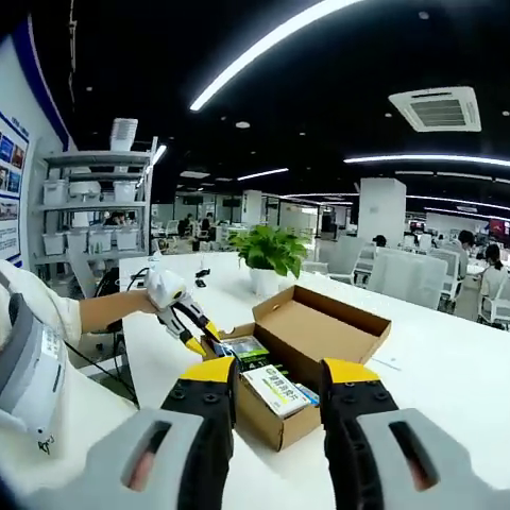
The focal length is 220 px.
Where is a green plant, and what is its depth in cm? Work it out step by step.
Position in the image: (266, 249)
Opposite edges: (229, 240), (303, 258)
Span in pixels = √((303 - 229)² + (258 - 240)²) = 76 px
Real span ≈ 36.2 cm
Depth = focal length × real span / span in pixels = 220 × 36.2 / 76 = 104.8 cm
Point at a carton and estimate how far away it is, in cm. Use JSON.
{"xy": [303, 326], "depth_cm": 51.7}
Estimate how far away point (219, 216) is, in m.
5.740
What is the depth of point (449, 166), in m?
3.163
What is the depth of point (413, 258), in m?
1.070
